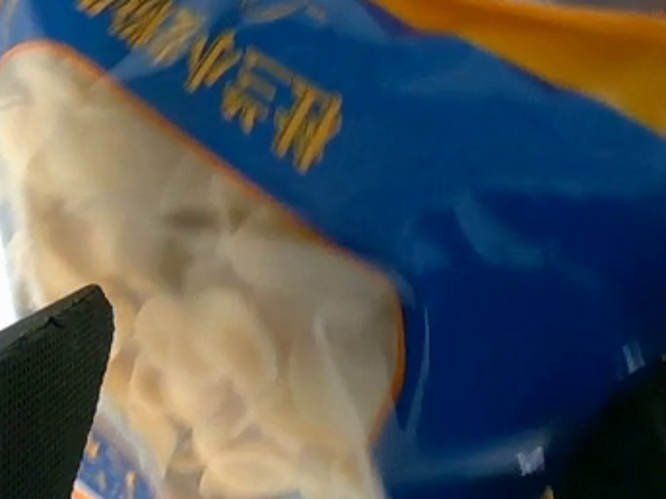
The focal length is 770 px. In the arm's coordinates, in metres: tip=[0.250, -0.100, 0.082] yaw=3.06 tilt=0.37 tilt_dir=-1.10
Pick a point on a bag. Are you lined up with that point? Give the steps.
Bag: at (441, 321)
Going straight down, the gripper lands at: (376, 133)
Gap right in the picture ≈ 0.027 m
Gap up in the picture ≈ 0.026 m (measured in the arm's xy plane; from this camera angle, the point appears below the landing spot)
Picture right, in the arm's axes = (cos(yaw), sin(yaw)) = (cos(3.06), sin(3.06)) = (-0.997, 0.082)
Picture up, in the arm's axes = (-sin(yaw), cos(yaw)) = (-0.082, -0.997)
Move = gap right * picture right + gap up * picture up = 0.027 * (-0.997, 0.082) + 0.026 * (-0.082, -0.997) = (-0.029, -0.024) m
New position = tip + move = (0.250, -0.100) + (-0.029, -0.024) = (0.221, -0.124) m
Length of the move = sqrt((-0.029)^2 + (-0.024)^2) = 0.038 m
Lined up (within 0.02 m)? 0.038 >= 0.02, so no
